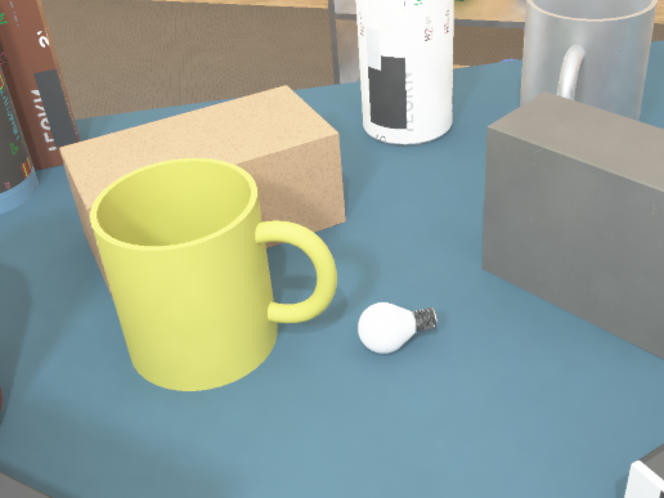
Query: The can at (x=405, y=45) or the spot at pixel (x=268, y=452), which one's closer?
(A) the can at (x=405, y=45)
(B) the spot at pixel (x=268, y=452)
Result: B
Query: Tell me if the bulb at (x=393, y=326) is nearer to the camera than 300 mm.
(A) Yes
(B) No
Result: B
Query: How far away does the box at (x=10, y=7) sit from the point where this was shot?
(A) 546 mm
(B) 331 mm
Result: A
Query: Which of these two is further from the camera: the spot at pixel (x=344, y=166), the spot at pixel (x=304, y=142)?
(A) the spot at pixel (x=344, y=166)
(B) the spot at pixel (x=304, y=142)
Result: A
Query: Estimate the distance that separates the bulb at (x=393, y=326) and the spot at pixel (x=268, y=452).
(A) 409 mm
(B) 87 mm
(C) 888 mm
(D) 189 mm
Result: B
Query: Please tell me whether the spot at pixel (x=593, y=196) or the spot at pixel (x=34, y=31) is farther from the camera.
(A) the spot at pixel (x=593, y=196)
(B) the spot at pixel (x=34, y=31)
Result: B
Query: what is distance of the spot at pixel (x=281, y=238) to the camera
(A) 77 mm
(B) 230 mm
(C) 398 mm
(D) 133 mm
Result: C
